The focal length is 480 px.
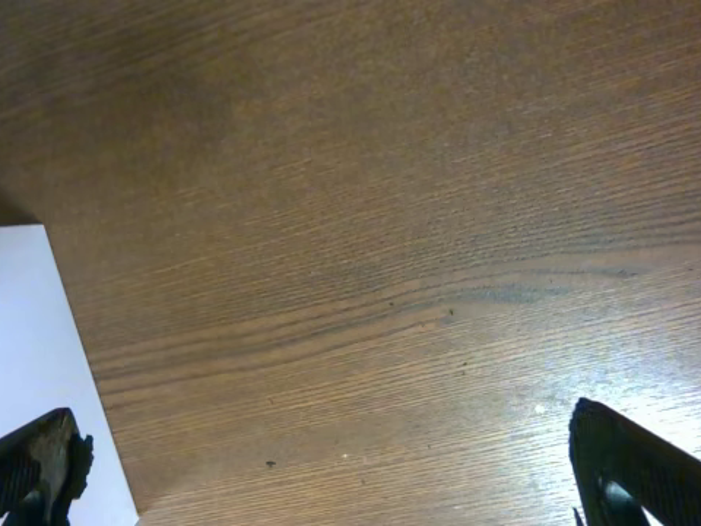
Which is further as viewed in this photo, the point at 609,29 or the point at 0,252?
the point at 609,29

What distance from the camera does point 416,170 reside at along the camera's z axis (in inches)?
9.91

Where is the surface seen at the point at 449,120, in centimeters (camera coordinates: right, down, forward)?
(5.0, -7.3, 24.8)

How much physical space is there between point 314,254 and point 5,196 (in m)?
0.18

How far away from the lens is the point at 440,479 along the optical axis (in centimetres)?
27.3

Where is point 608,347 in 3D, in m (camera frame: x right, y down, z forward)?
(0.135, 0.044, 0.261)

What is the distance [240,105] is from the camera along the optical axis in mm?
249

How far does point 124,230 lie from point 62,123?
0.229 feet

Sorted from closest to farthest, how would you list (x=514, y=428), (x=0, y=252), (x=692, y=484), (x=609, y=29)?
1. (x=692, y=484)
2. (x=0, y=252)
3. (x=609, y=29)
4. (x=514, y=428)

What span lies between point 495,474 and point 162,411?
0.637 feet

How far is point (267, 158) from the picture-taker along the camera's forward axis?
9.93 inches

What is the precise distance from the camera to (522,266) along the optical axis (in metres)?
0.26

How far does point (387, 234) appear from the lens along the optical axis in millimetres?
256

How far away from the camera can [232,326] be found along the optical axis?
264 mm

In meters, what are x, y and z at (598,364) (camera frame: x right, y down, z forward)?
(0.130, 0.054, 0.263)

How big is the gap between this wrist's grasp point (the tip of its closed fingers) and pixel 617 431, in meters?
0.06

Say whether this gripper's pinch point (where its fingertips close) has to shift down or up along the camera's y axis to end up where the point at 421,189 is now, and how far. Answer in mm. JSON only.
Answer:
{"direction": "up", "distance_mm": 73}

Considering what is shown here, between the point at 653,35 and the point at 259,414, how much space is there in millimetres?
282

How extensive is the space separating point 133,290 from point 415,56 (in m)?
0.20

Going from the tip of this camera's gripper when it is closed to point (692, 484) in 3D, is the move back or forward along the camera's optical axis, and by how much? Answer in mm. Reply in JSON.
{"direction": "back", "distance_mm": 26}

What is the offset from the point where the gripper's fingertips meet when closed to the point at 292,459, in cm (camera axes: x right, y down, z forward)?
(-2.5, 8.0, 17.9)

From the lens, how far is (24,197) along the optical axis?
0.845 ft

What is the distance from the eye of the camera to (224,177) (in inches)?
10.00

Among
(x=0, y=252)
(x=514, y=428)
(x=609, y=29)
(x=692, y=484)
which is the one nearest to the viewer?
(x=692, y=484)

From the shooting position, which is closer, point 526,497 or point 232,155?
point 232,155

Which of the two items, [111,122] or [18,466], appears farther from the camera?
[111,122]

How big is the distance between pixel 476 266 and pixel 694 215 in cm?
10.9
